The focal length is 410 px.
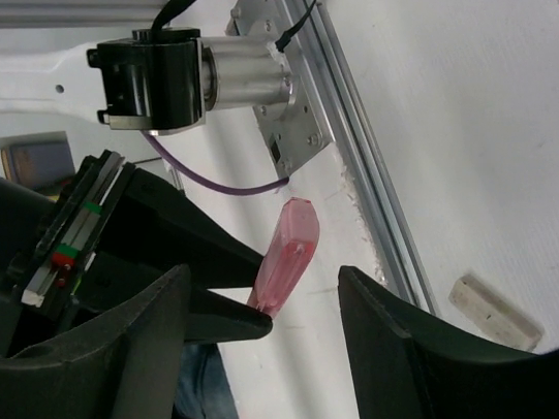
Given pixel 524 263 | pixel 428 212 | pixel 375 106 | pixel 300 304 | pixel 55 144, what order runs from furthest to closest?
pixel 55 144, pixel 300 304, pixel 375 106, pixel 428 212, pixel 524 263

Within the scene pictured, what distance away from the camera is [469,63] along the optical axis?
0.772ft

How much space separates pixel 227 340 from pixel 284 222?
0.209 ft

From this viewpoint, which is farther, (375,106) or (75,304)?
(375,106)

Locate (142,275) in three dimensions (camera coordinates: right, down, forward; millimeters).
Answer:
(-51, 24, 149)

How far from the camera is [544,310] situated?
0.750 feet

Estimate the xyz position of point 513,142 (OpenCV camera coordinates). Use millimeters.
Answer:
(127, -36, 224)

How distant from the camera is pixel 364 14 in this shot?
0.980 feet

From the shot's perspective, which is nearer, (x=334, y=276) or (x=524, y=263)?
(x=524, y=263)

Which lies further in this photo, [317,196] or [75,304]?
[317,196]

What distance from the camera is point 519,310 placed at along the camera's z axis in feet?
0.793

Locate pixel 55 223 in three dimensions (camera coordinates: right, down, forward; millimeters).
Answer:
(-80, 5, 141)

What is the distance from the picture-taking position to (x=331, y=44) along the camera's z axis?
0.337 m

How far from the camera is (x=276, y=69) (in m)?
0.372

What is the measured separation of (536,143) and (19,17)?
68.7cm

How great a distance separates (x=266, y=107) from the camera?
0.420m

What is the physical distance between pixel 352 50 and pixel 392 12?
47 millimetres

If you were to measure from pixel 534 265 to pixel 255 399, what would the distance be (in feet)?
2.019

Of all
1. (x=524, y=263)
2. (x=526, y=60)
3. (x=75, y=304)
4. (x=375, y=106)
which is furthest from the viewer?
(x=375, y=106)

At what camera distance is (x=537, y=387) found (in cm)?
4.5

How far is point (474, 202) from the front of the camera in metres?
0.253

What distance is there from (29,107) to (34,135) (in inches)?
84.39

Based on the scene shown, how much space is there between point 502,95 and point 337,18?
0.511 feet
